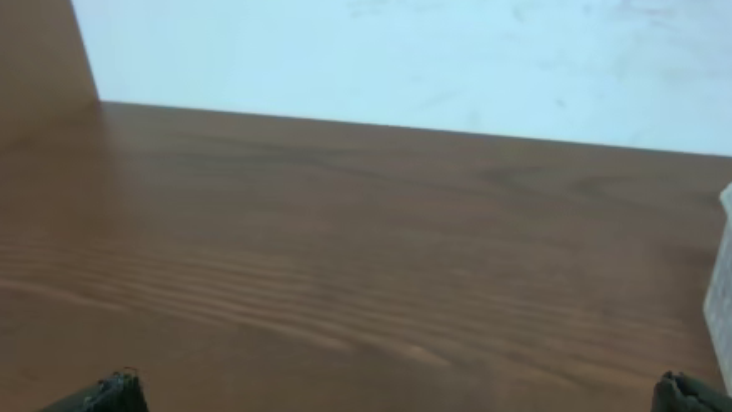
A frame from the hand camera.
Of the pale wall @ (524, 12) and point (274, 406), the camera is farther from the pale wall @ (524, 12).
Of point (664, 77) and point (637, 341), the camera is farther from point (664, 77).
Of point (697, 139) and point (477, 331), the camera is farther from point (697, 139).
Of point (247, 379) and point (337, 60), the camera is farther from point (337, 60).
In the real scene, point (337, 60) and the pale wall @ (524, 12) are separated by 203 millimetres, point to point.
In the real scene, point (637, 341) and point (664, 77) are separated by 301 millimetres, point to point.
